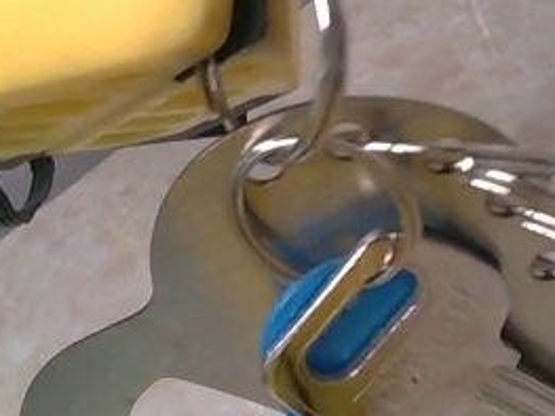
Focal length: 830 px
[request] Given the point at 528,70 and the point at 374,47, return the one farther from the camera.
[reply] the point at 374,47
[request] Tell me how far into the scene the point at 300,131 sits, measured from the camera. (in centimetres)
[reply] It's roughly 10.4 cm from the lens.
[request] Going by depth from the camera, is the point at 484,248 the nearer one relative to the point at 530,125? True or false?
[reply] true
[request] From where the camera sits, does the point at 431,17 lie nearer than the point at 235,404? True or false?
[reply] false
[request] Based on this photo, what's the distance between the point at 235,404 and the point at 484,248? (in centimetres)
[reply] 35.5 cm
